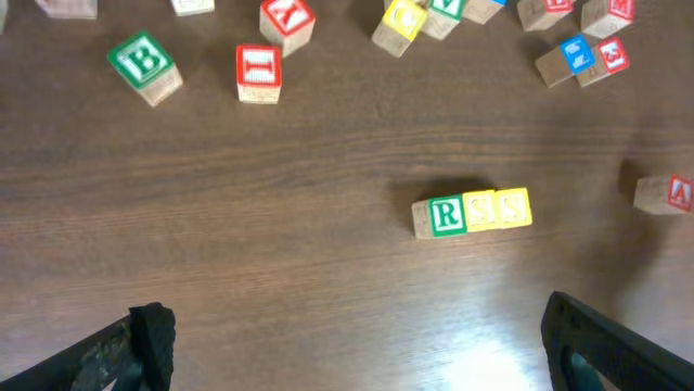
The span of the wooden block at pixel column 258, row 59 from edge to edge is 3 cm.
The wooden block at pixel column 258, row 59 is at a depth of 25 cm.
